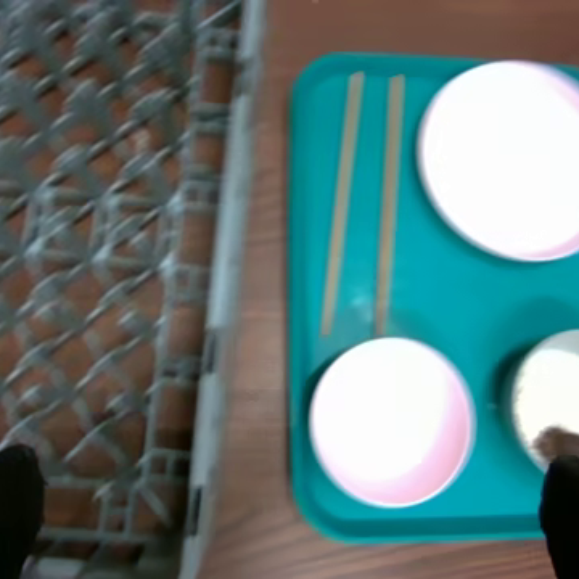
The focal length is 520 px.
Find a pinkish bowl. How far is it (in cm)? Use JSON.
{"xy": [391, 402], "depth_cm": 41.9}
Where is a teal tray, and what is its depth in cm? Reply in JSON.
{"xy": [480, 304], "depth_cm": 44.9}
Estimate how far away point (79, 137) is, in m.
0.43
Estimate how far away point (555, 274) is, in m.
0.46
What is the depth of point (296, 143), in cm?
45.0
